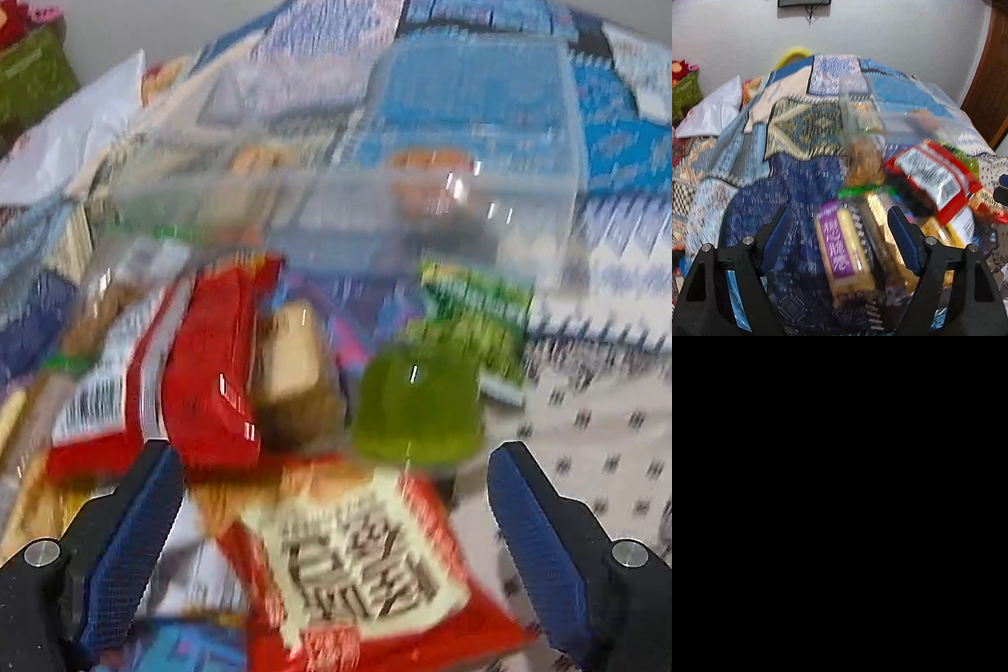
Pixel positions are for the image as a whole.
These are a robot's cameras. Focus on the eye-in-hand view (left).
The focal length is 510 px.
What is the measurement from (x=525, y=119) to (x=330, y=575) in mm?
334

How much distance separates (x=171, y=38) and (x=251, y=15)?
0.286m

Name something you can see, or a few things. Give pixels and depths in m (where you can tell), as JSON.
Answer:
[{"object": "long red packet", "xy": [215, 371], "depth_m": 0.164}, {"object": "green jelly cup", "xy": [419, 409], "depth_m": 0.170}, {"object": "clear plastic box", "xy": [415, 171]}]

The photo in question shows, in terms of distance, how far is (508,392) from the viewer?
192 mm

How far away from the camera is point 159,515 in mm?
92

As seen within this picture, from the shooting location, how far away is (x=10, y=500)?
17.9 centimetres

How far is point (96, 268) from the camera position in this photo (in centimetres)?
26.1

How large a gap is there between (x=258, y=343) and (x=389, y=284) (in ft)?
0.286

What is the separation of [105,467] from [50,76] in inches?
68.76

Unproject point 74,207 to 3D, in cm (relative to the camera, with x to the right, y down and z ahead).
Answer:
(-24.3, -11.7, 42.3)

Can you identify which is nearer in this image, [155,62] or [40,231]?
[40,231]

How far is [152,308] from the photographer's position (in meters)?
0.206

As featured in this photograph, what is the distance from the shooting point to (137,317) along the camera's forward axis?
0.202 m

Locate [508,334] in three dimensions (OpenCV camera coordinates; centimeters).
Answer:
(7.1, 0.0, 20.2)

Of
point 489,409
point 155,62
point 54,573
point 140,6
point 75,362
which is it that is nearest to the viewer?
point 54,573

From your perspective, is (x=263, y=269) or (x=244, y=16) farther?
(x=244, y=16)

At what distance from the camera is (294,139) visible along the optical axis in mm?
393

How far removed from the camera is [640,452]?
170 millimetres
